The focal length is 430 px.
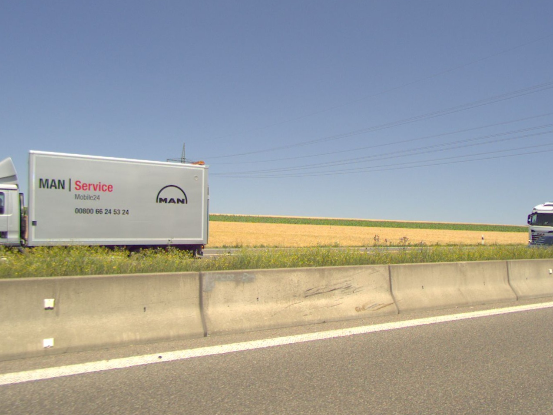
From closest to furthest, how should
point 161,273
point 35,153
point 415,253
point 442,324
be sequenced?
1. point 161,273
2. point 442,324
3. point 415,253
4. point 35,153

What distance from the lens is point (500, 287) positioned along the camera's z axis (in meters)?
9.02

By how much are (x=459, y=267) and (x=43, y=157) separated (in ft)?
36.8

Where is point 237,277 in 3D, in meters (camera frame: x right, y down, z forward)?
(-0.56, 0.95, 6.03)

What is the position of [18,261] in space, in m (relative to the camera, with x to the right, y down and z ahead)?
(-3.73, 0.75, 6.14)

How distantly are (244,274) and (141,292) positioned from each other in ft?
4.73

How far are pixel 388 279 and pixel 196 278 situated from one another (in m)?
3.56

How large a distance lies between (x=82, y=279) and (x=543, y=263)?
10.0 m

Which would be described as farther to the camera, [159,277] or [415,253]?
[415,253]

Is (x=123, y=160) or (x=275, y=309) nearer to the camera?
(x=275, y=309)

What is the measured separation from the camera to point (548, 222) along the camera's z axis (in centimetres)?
3396

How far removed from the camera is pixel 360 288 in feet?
23.5

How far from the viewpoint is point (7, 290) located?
4606 millimetres

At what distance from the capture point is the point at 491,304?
26.7 feet

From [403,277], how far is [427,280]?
614mm

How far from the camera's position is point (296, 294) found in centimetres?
650

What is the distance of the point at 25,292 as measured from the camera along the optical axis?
469cm

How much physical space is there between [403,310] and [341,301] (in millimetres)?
1216

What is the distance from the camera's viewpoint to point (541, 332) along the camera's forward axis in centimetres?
601

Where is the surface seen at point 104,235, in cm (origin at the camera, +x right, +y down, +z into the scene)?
(-519, 81, 1281)

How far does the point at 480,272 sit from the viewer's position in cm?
886

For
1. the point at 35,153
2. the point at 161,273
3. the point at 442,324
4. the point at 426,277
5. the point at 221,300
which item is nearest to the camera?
the point at 161,273

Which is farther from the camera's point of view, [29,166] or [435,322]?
[29,166]
